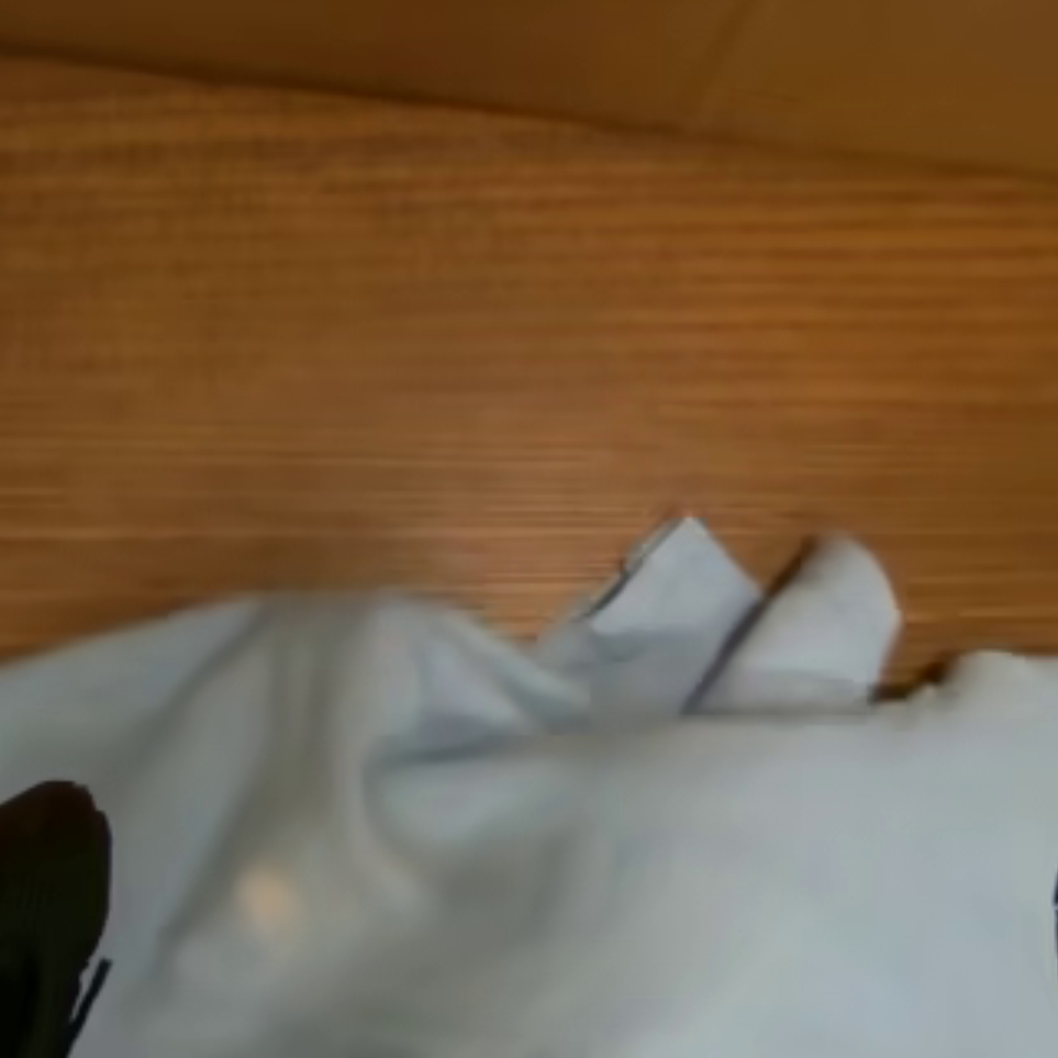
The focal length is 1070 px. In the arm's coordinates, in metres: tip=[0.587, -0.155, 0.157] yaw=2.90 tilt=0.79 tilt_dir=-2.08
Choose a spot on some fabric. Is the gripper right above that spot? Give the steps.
Fabric: at (601, 842)
Spot straight below the gripper: (406, 813)
Offset right in the picture ≈ 0.046 m
Offset up in the picture ≈ -0.006 m
Picture right, in the arm's axes = (cos(yaw), sin(yaw)) = (cos(2.90), sin(2.90)) = (-0.971, 0.239)
Picture up, in the arm's axes = (-sin(yaw), cos(yaw)) = (-0.239, -0.971)
Move = offset right × picture right + offset up × picture up = 0.046 × (-0.971, 0.239) + (-0.006) × (-0.239, -0.971) = (-0.043, 0.017) m
New position = tip + move = (0.587, -0.155) + (-0.043, 0.017) = (0.544, -0.138) m
Length of the move = √((-0.043)² + 0.017²) = 0.046 m
Lined up (within 0.02 m)? 0.046 ≥ 0.02, so no
